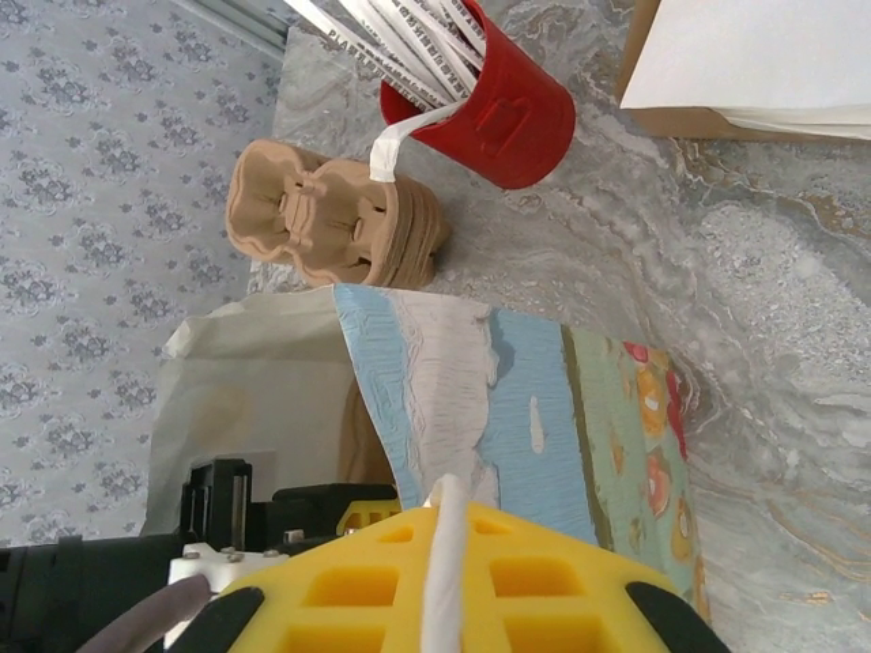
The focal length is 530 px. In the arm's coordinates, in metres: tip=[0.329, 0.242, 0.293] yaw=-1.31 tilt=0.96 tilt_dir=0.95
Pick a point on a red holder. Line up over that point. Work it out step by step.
Red holder: pixel (509, 135)
Going straight down, the gripper lands at: (777, 472)
Offset right in the image ≈ -0.108 m
Offset up in the image ≈ 0.223 m
Image right, in the arm's axes = (cos(yaw), sin(yaw)) = (cos(-1.31), sin(-1.31)) = (0.258, -0.966)
Image up, in the arm's axes = (-sin(yaw), cos(yaw)) = (0.966, 0.258)
Move = offset right × image right + offset up × image up = -0.108 × (0.258, -0.966) + 0.223 × (0.966, 0.258) = (0.188, 0.162) m
Goal = tip + move = (0.329, 0.242) + (0.188, 0.162) = (0.517, 0.404) m
Distance to move = √(0.188² + 0.162²) = 0.248 m
Lined up before the move (within 0.02 m)? 0.248 ≥ 0.02, so no
